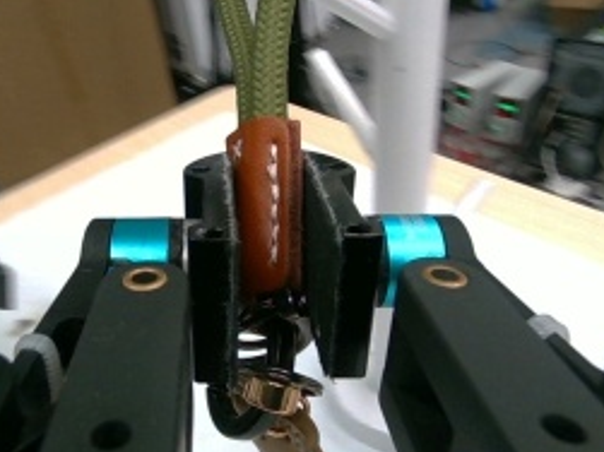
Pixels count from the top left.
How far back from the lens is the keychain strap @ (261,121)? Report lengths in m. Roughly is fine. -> 0.10 m.
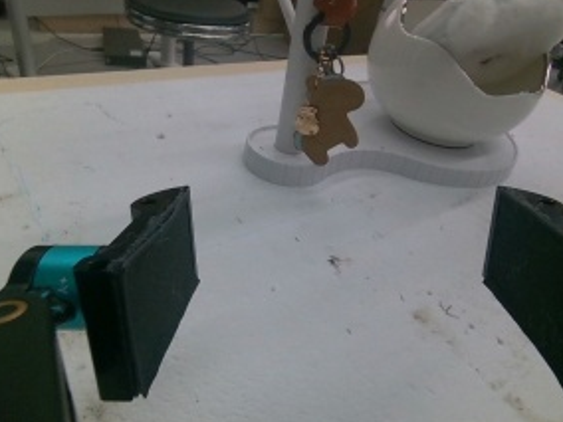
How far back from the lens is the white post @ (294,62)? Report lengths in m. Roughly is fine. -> 0.26 m.
